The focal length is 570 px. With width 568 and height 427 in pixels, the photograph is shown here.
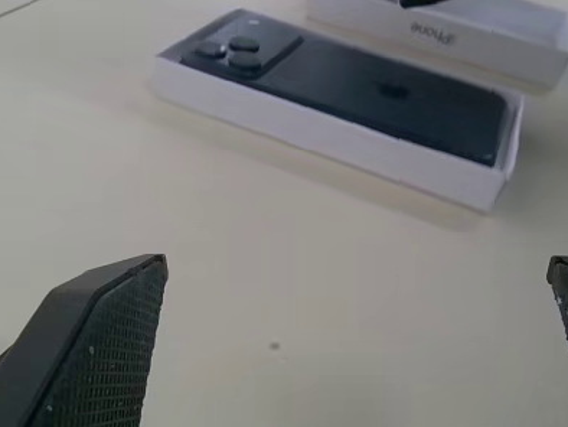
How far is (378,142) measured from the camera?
247 millimetres

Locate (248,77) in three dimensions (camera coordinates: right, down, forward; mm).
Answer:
(-16, -63, 267)

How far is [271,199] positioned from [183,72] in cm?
8.0

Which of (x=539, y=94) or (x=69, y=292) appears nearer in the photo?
(x=69, y=292)

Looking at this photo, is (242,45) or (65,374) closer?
(65,374)

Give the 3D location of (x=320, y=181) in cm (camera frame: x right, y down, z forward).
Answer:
(1.6, -1.4, 25.1)

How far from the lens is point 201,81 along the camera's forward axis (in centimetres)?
26.8

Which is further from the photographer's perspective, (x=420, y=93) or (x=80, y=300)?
(x=420, y=93)

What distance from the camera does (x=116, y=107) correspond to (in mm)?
275

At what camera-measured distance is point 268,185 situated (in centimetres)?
24.4

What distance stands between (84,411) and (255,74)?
0.22 meters

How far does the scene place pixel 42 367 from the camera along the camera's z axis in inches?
2.49

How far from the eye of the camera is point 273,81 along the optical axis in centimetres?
26.5

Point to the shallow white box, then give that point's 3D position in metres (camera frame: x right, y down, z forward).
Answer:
(320,133), at (0.017, -0.036, 0.257)

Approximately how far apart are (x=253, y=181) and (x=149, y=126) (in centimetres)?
6.0

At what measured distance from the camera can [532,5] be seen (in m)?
0.42

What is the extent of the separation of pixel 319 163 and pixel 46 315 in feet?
0.65

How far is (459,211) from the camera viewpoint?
24.7cm
